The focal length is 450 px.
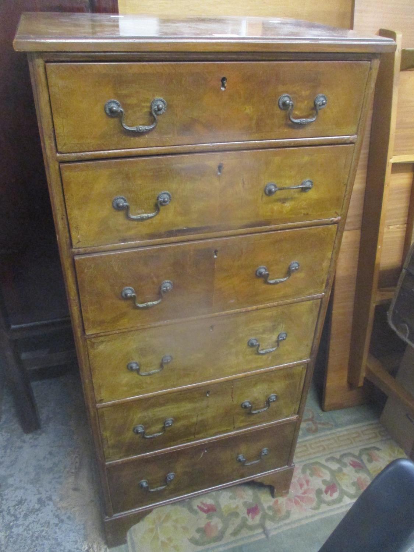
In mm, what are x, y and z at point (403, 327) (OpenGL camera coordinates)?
(610, -159, -1403)

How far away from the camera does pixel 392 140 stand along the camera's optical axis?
136cm

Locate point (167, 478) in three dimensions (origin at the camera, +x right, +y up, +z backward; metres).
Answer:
(-0.11, -0.57, -1.28)

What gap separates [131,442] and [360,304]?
3.03ft

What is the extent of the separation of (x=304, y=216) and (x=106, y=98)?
1.56 ft

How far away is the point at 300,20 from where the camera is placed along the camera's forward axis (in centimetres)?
124

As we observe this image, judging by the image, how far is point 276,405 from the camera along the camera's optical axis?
1.27 meters

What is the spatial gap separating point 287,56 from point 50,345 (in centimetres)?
134

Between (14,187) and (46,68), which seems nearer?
(46,68)

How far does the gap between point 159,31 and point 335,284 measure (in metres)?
1.05

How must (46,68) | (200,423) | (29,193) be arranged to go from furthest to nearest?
(29,193) > (200,423) > (46,68)

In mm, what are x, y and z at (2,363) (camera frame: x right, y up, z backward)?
(-759, -326, -1677)

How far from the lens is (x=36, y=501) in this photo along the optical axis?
1.44 m

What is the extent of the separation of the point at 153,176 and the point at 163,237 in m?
0.12

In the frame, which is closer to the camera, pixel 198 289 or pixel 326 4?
pixel 198 289

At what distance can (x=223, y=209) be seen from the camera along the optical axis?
0.91 metres

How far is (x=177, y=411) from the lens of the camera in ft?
3.84

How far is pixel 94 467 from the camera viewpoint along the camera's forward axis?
5.04 ft

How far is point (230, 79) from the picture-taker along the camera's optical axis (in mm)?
792

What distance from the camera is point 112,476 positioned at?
121cm

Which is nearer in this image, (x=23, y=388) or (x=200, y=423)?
(x=200, y=423)

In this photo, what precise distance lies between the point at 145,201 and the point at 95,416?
553 mm

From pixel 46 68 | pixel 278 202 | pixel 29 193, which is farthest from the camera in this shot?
pixel 29 193
